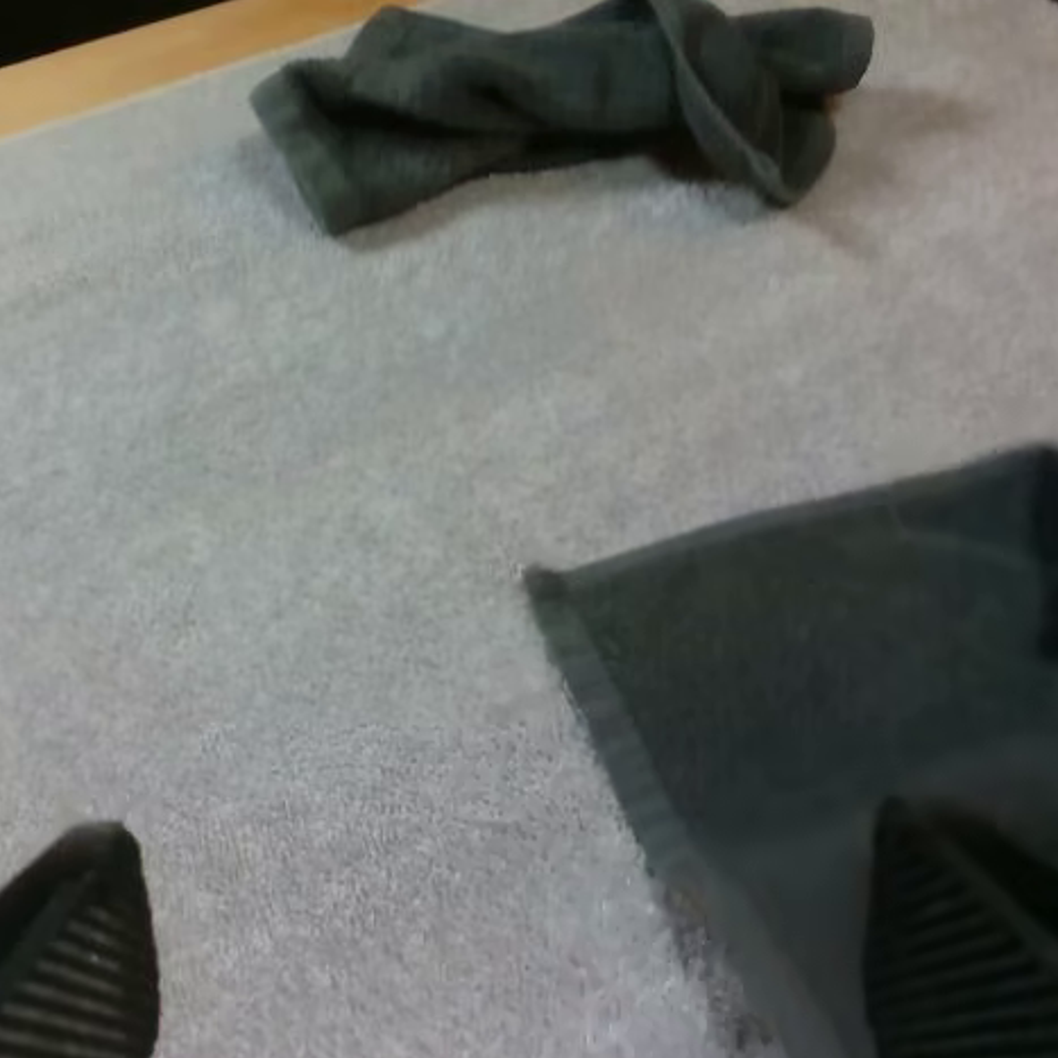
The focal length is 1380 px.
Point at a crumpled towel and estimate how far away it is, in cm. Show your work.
Position in the image: (565, 100)
Edge pixels: (262, 128), (846, 92)
Size in pixels = sqrt((846 - 262)^2 + (128 - 92)^2) = 585 px
Real size: about 26.1 cm
Depth = focal length * real size / size in pixels = 1380 * 26.1 / 585 = 61.6 cm
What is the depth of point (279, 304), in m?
0.54
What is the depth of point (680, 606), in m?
0.45
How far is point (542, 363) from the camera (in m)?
0.52
